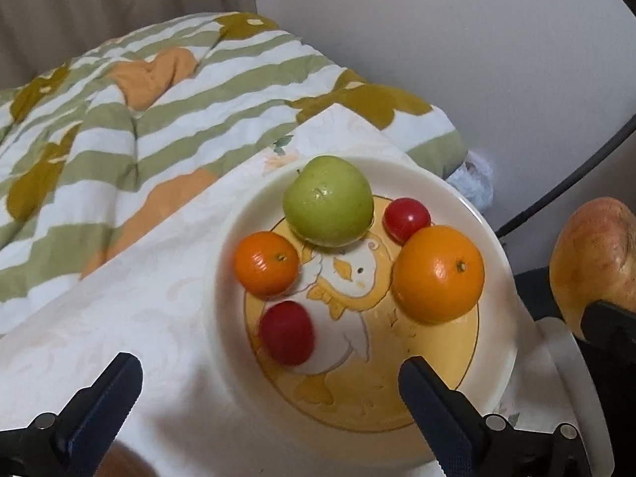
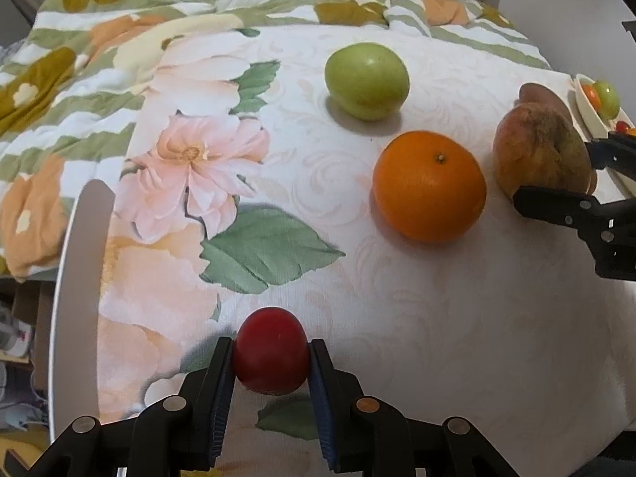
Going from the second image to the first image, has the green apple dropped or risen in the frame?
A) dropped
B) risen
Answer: A
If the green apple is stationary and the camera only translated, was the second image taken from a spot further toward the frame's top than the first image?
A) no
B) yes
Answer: A
